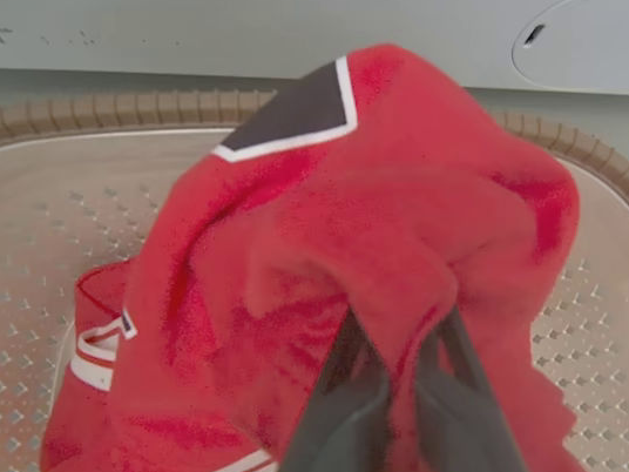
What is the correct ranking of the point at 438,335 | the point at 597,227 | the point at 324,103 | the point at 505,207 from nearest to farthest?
the point at 438,335, the point at 505,207, the point at 324,103, the point at 597,227

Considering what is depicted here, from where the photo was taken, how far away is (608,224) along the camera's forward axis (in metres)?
0.224

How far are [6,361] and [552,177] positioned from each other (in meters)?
0.250

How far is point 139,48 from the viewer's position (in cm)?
33.1

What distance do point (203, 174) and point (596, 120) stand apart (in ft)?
1.073

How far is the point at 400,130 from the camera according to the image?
132 mm

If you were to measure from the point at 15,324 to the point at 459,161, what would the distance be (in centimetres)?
22.8

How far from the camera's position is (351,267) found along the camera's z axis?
0.096m

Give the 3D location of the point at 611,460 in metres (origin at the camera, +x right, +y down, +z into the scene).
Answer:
(0.132, 0.101, 0.235)

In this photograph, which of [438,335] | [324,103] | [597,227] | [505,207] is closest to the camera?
[438,335]

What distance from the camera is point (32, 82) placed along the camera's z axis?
0.374 meters

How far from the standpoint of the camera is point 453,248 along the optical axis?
10.4cm

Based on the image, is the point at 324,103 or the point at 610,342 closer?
the point at 324,103

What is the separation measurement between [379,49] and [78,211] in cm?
16.2

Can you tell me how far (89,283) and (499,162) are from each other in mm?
233

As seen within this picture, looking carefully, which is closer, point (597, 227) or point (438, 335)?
point (438, 335)

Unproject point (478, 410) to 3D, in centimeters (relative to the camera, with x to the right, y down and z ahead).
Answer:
(2.1, 2.3, 7.1)

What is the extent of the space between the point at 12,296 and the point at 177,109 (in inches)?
4.69

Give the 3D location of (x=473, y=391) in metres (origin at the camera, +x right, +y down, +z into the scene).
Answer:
(0.021, 0.021, 0.075)

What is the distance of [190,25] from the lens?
309 millimetres

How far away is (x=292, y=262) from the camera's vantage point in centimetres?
10.2

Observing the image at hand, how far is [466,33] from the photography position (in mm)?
303
